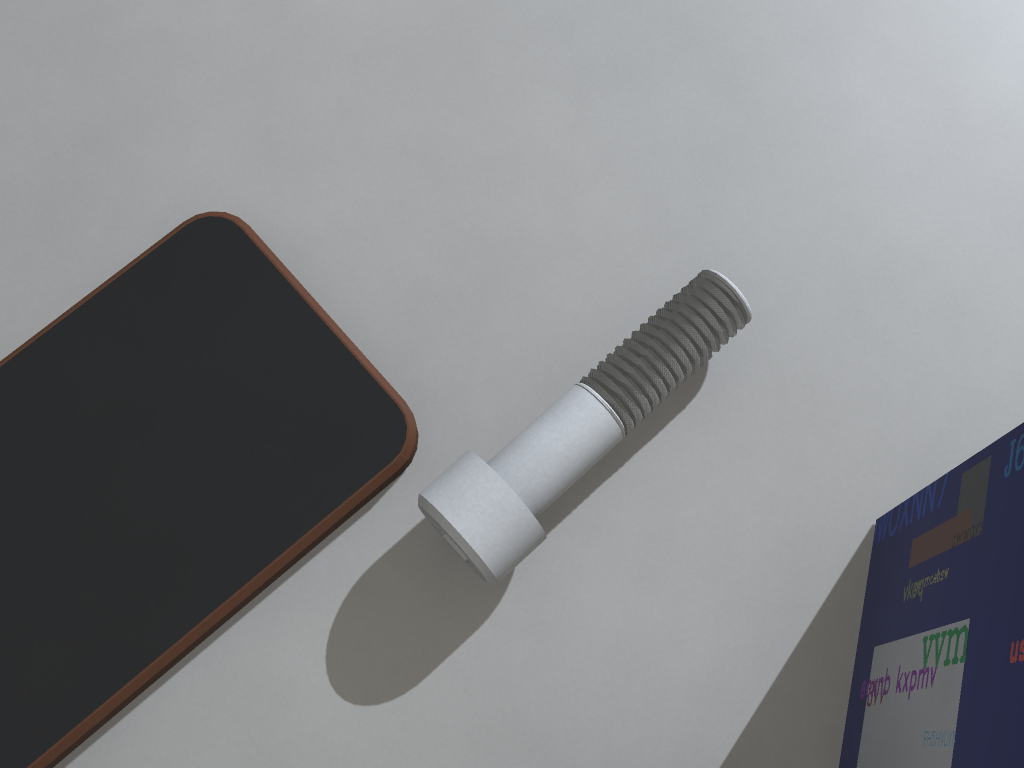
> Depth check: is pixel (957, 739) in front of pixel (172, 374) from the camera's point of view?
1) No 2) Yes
2)
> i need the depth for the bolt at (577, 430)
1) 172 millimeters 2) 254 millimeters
2)
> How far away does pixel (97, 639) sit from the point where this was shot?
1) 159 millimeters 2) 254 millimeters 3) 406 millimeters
2)
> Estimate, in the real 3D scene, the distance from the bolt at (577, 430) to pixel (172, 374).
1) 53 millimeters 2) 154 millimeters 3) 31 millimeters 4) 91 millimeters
4)
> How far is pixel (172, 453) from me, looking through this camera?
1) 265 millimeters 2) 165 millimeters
1)
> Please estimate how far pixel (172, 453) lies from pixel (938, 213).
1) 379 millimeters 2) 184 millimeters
2)
